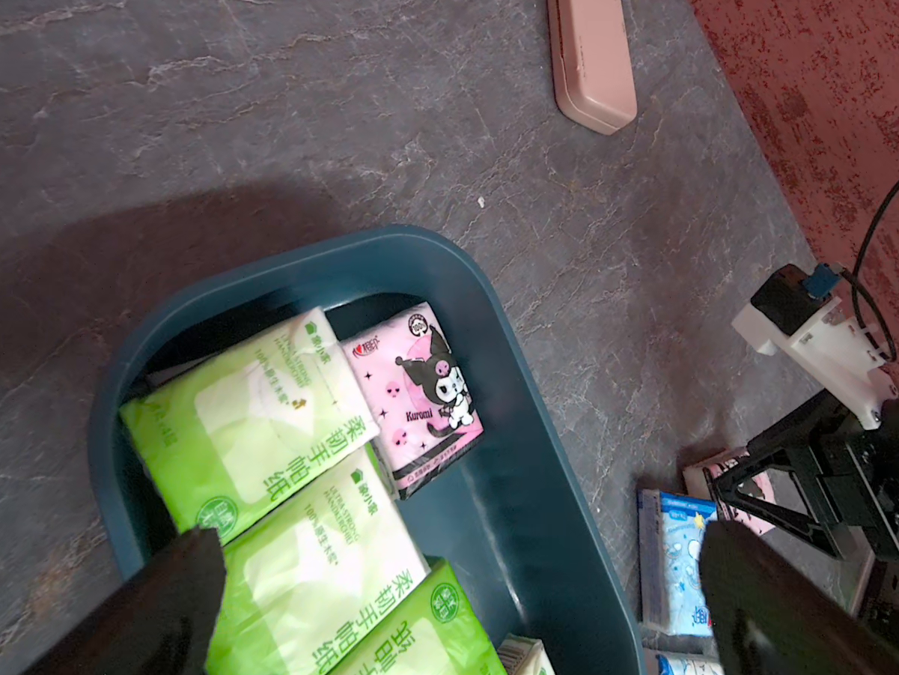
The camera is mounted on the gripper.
left shift needed to align gripper with the pink case @ (596, 96)?
(A) No
(B) Yes
A
Report the distance the pink case @ (596, 96) lies ahead of the fingertips along the gripper's heading.
(A) 14.0 in
(B) 7.5 in
A
Can you tell me the distance from the gripper's fingers to the green-and-white packet @ (261, 418)?
(A) 2.1 in
(B) 8.6 in
(C) 1.1 in
(D) 4.3 in
D
